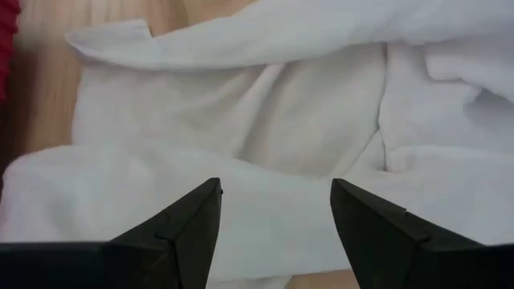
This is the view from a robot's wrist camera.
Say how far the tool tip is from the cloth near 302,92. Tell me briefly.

Something like 16.0 centimeters.

